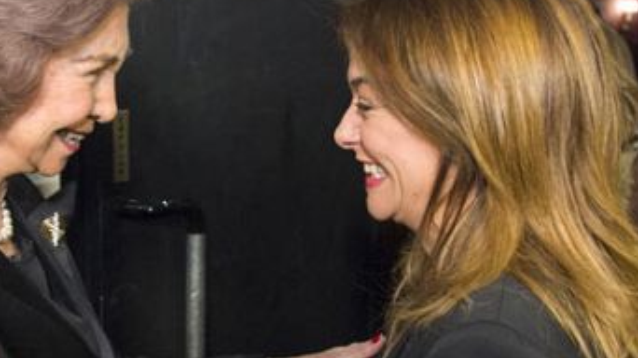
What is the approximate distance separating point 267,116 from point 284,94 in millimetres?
68

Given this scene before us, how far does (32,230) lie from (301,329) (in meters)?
1.30

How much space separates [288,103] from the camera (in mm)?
2446

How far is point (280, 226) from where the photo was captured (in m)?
2.49

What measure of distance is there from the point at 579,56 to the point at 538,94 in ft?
0.19

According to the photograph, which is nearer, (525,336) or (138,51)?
(525,336)

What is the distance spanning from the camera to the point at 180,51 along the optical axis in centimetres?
223

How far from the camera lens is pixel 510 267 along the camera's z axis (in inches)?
40.5

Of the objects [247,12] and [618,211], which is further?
[247,12]

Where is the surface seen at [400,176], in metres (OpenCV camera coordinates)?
(0.09, 0.00, 1.13)

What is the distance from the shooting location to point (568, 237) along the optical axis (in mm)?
1057

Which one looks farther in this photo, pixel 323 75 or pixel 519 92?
pixel 323 75

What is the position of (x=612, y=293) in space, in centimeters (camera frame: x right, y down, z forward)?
(29, 11, 105)

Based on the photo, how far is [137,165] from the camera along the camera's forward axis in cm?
222

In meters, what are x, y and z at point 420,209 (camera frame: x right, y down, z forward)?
(0.11, 0.03, 1.14)

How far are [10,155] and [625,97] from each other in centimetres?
81

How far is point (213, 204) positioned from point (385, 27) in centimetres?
132

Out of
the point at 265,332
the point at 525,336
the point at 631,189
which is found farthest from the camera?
the point at 265,332

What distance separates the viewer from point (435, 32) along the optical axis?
3.45 ft

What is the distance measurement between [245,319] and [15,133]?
4.42ft

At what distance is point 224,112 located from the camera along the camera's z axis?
2.33m

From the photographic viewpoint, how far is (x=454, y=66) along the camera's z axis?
1.04m

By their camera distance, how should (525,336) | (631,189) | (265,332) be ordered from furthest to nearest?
(265,332) → (631,189) → (525,336)
